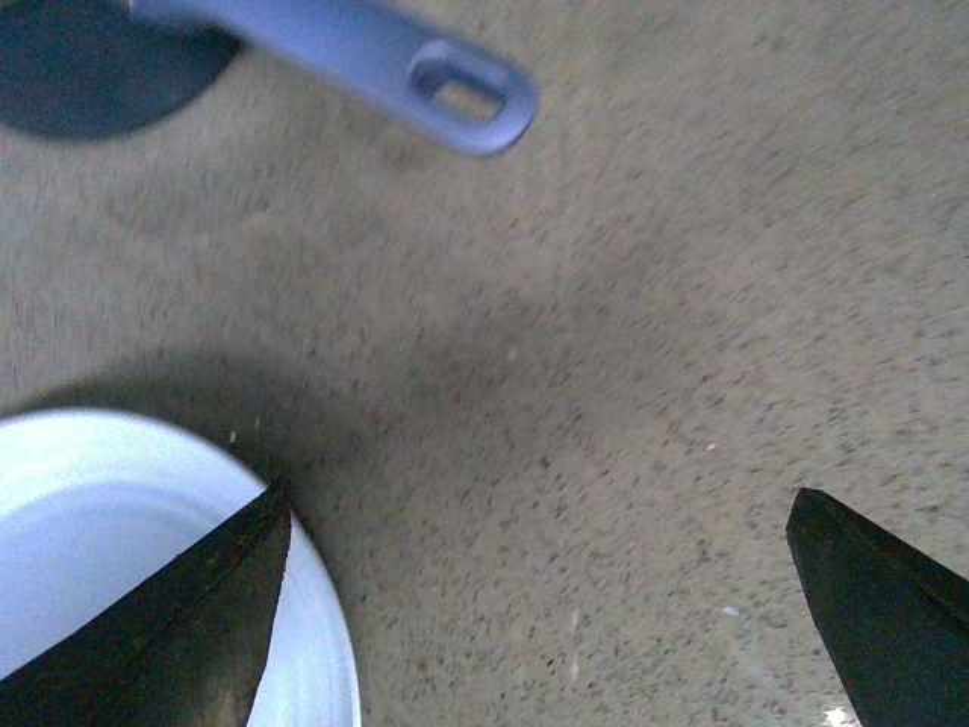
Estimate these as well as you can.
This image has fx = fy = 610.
Would lining up on the long handle at (391, 59) mean heading right? (Y/N)

N

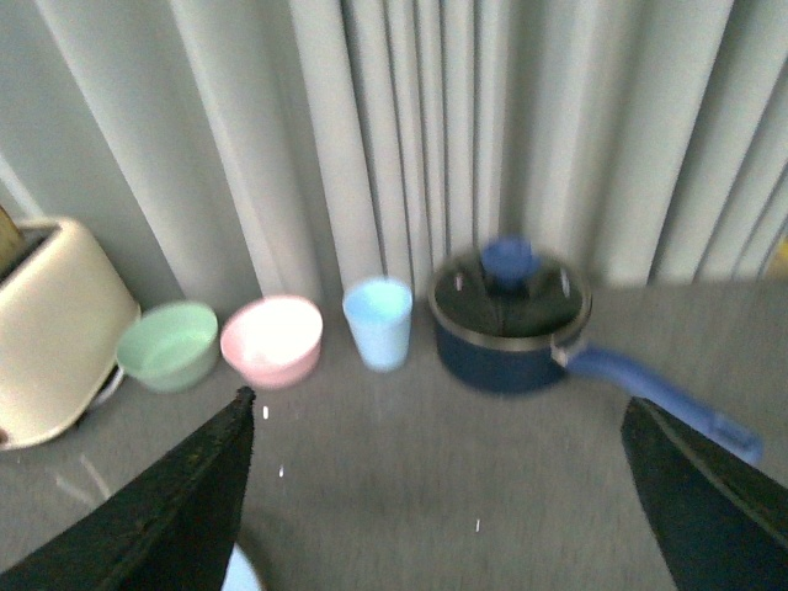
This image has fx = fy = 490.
Would lining up on the long handle at (595, 362) mean heading right? (Y/N)

Y

